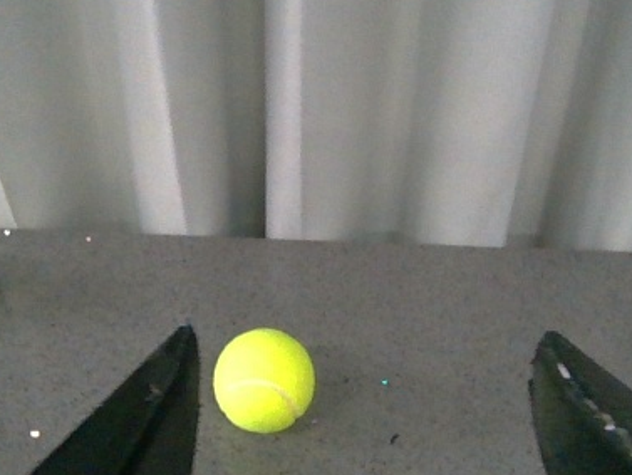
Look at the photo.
Q1. Looking at this photo, what's the depth of point (257, 373)?
A1. About 42.6 cm.

Q2. Compute the depth of point (269, 338) in camera coordinates.
A2. About 44.4 cm.

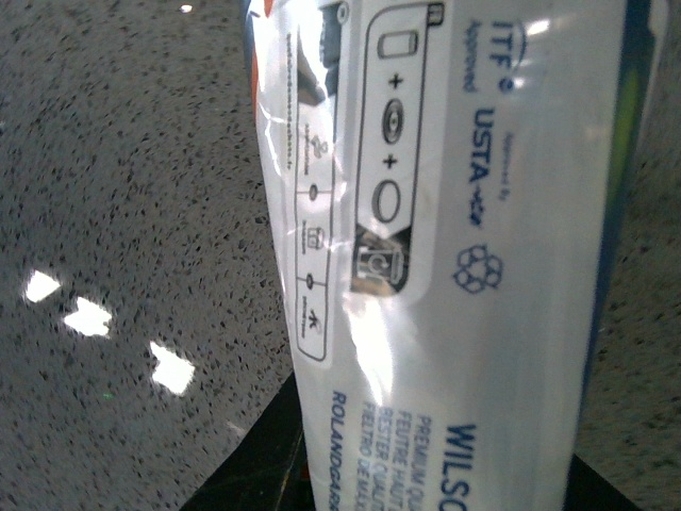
Q3. Looking at this photo, what's the depth of point (312, 317)?
A3. About 6.2 cm.

Q4. Compute the depth of point (94, 204) in camera coordinates.
A4. About 16.5 cm.

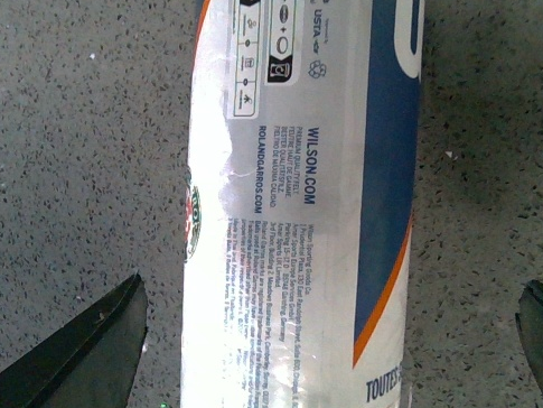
Q5. Looking at this photo, what's the depth of point (446, 213)?
A5. About 16.6 cm.

Q6. Compute the depth of point (420, 259) in camera coordinates.
A6. About 17.1 cm.

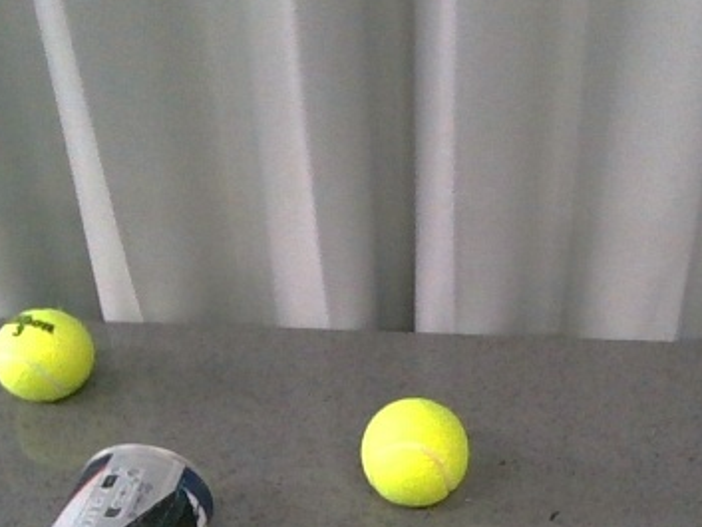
Q7. Looking at this photo, what's the depth of point (504, 526)?
A7. About 47.1 cm.

Q8. Compute the depth of point (6, 18) in camera coordinates.
A8. About 65.1 cm.

